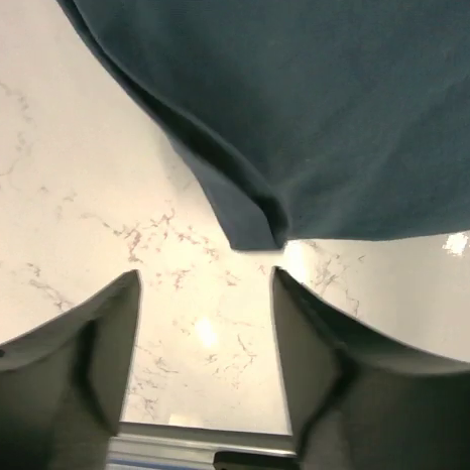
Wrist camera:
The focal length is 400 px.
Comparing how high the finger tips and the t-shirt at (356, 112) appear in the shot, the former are lower.
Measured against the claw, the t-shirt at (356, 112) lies right.
